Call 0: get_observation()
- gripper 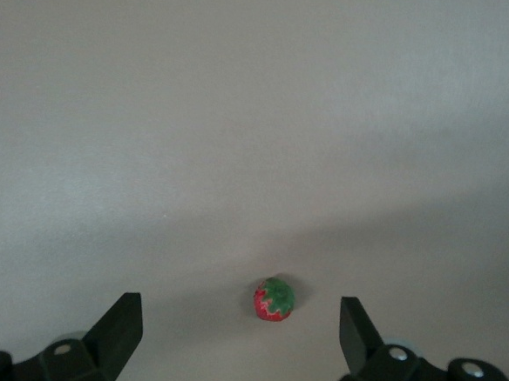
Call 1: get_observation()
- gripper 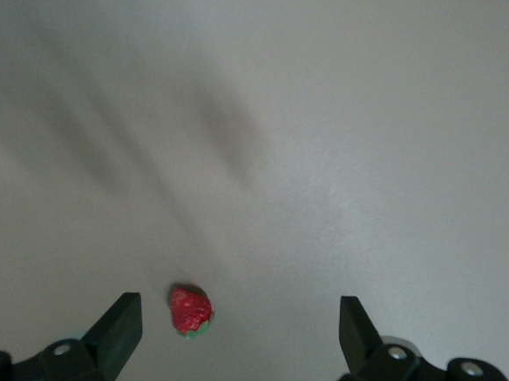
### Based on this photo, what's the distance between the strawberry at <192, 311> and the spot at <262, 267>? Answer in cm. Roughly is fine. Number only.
6

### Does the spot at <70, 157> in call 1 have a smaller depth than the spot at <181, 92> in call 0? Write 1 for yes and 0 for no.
1

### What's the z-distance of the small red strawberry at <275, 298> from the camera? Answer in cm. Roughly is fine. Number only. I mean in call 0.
25

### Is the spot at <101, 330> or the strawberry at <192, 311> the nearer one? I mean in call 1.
spot at <101, 330>

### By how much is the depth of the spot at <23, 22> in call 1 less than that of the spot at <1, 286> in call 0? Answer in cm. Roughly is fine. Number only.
9

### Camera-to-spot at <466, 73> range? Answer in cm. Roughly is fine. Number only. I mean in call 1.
23

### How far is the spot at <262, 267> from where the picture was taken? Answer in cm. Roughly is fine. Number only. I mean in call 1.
27

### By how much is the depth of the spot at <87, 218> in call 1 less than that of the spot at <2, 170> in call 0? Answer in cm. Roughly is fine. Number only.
4

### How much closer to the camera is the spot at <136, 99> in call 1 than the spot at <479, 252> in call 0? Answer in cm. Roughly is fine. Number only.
5

